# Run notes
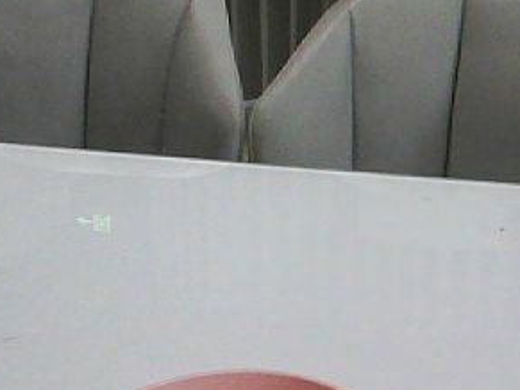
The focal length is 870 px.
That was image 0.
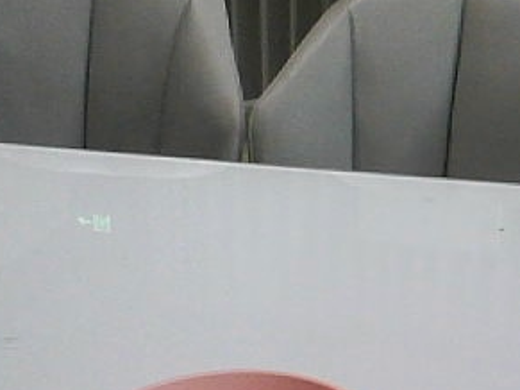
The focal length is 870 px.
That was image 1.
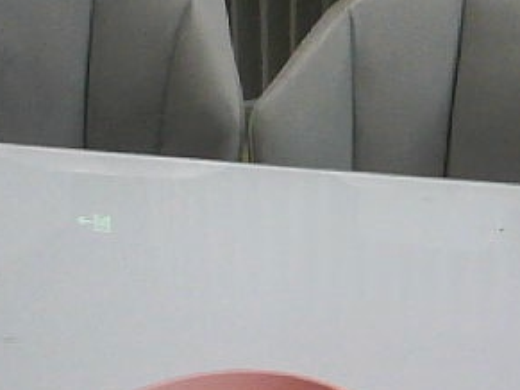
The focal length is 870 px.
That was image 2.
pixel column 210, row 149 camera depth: 113.5 cm.
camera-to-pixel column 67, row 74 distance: 127.3 cm.
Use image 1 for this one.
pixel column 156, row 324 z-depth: 59.0 cm.
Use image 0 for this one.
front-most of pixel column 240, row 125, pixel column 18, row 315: Pixel column 18, row 315.
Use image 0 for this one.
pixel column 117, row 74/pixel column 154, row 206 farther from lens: Pixel column 117, row 74.
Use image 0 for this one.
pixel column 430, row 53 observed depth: 116.4 cm.
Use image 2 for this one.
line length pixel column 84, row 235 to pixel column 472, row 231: 32.5 cm.
